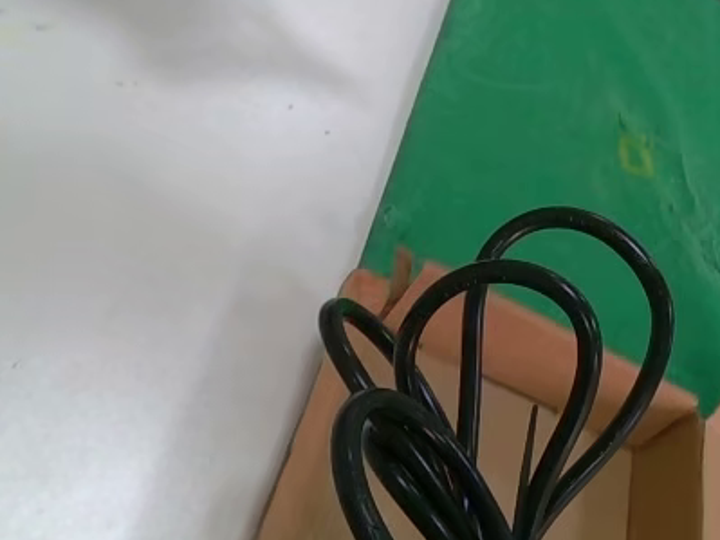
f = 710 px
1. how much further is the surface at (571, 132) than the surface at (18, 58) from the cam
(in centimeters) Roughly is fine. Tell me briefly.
Roughly 12 centimeters.
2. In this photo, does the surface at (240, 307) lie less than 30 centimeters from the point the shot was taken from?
no
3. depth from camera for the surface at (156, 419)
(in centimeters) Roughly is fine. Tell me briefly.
Approximately 32 centimeters.
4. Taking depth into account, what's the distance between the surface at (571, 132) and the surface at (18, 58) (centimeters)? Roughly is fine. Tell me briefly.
Straight line: 35 centimeters.
